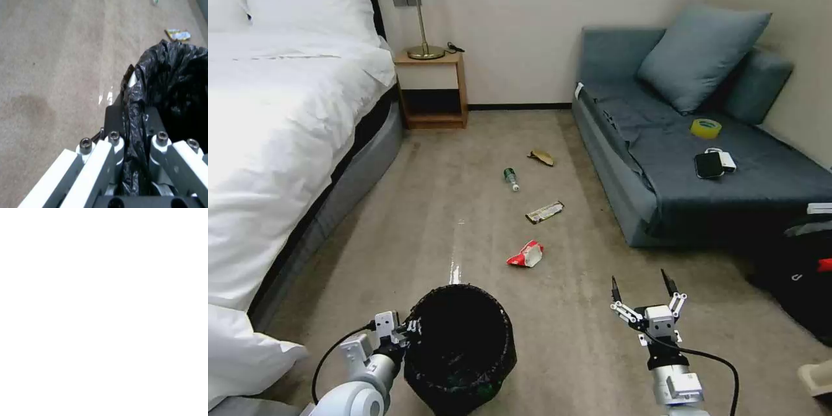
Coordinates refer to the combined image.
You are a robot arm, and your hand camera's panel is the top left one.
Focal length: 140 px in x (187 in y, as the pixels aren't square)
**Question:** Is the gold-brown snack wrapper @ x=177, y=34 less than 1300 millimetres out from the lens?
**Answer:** yes

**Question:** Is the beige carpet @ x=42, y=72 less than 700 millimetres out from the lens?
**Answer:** yes

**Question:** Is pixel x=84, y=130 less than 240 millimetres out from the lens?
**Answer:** no

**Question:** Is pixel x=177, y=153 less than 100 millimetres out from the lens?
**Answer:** yes

